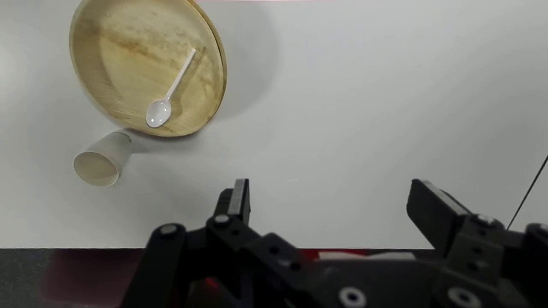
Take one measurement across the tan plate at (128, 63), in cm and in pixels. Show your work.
Physical size ≈ 25.2 cm
Opposite edges: (74, 68), (226, 68)
Size in the image = 226 − 74 = 152 px
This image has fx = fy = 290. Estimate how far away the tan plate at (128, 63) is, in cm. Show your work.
Distance from the camera = focal length × physical size ÷ size in the image = 290 × 25.2 ÷ 152 = 48.1 cm
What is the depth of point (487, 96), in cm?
53.8
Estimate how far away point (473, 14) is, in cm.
46.9
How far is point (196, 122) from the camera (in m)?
0.524
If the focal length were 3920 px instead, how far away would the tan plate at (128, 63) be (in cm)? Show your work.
Distance from the camera = focal length × physical size ÷ size in the image = 3920 × 25.2 ÷ 152 = 649.9 cm
